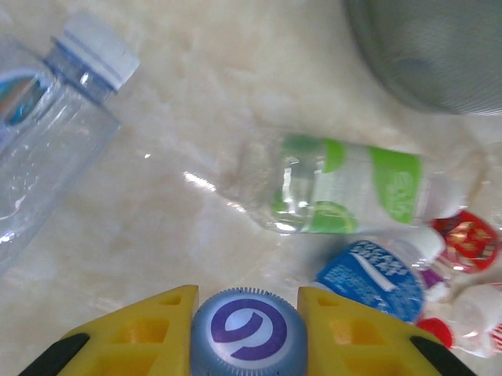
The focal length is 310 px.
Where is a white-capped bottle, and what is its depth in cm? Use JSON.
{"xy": [299, 183], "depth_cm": 15.8}
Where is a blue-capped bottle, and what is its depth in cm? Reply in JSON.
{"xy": [56, 124], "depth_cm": 13.7}
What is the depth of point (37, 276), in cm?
17.5
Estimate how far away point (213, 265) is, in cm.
21.2
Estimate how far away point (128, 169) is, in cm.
18.1
